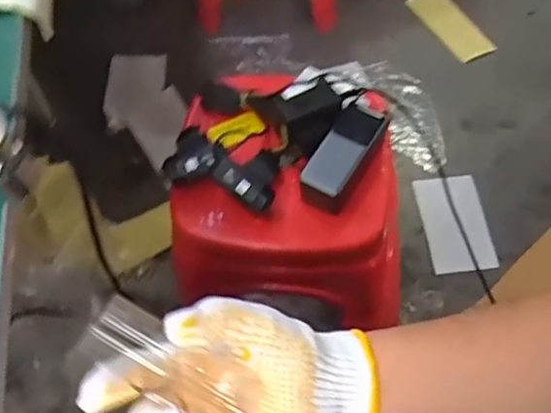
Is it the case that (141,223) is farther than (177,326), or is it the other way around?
(141,223)

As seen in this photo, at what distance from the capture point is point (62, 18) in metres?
1.573

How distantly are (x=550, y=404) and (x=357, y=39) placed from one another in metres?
1.227

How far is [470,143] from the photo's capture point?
1303mm

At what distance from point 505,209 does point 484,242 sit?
11.9 cm

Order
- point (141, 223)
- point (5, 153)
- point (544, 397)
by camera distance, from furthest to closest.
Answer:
point (141, 223)
point (544, 397)
point (5, 153)

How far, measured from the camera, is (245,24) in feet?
4.557

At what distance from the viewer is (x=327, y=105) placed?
2.352 ft

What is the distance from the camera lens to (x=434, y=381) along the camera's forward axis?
39.7cm

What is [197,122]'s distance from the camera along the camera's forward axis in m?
0.764

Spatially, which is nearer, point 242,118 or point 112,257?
point 242,118

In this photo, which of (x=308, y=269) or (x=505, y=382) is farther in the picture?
(x=308, y=269)

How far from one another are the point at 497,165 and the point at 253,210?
82.4cm

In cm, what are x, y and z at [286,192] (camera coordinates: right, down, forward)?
(1.4, -1.6, 72.5)

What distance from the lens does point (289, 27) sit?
4.513 ft

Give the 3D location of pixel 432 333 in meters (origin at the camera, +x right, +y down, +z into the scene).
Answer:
(0.107, 0.087, 0.401)

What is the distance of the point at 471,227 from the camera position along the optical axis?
115.0 centimetres

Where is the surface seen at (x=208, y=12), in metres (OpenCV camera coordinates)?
(-0.161, -0.472, 1.495)

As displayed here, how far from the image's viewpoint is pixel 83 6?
5.071ft

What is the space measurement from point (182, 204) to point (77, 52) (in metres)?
1.094

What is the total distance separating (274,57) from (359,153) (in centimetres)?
80.6

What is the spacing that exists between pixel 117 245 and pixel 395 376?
837 mm

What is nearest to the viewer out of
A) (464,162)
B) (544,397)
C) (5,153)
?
(5,153)
